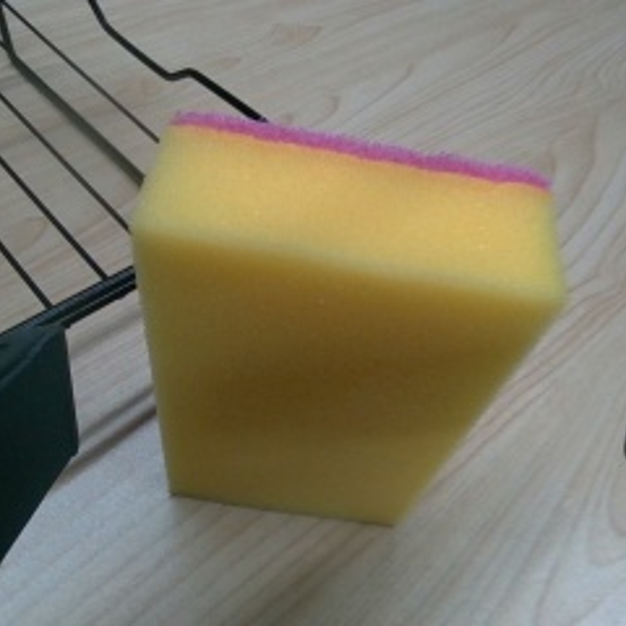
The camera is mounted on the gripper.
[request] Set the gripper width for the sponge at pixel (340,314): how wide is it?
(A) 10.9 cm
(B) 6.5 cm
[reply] B
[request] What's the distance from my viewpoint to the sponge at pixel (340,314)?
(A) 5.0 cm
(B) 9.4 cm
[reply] B
